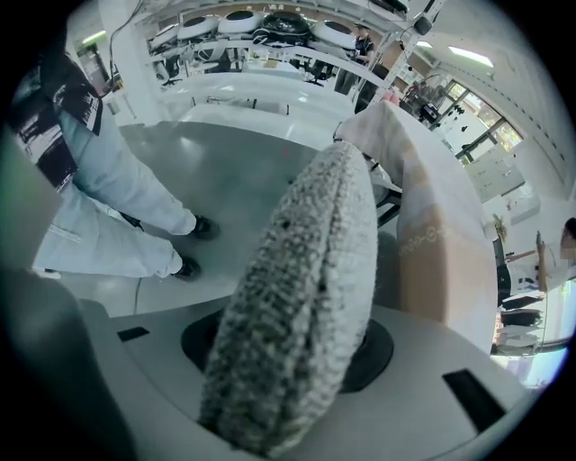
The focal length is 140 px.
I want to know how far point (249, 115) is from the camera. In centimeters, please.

136.4 cm

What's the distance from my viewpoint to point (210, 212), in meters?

0.806 m

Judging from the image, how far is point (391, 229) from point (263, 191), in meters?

1.108 m

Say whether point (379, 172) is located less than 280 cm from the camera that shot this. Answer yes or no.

Yes

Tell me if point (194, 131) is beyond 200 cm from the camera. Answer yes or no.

No

